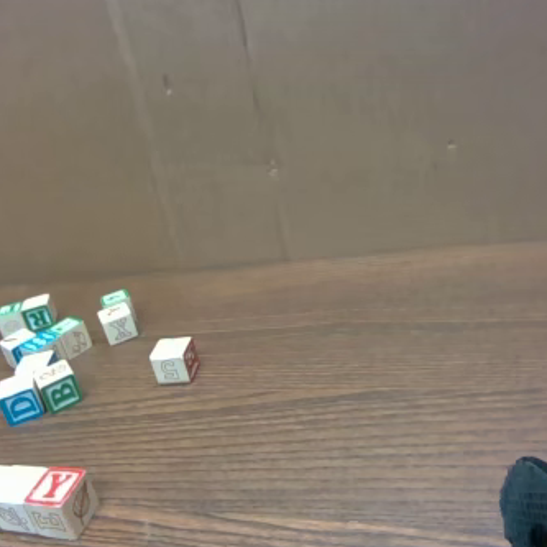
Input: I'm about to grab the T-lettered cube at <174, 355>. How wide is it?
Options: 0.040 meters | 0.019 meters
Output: 0.040 meters
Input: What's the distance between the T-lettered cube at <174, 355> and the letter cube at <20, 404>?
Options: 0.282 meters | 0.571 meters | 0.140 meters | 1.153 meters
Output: 0.140 meters
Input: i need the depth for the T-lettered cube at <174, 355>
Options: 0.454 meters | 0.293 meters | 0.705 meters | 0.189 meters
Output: 0.454 meters
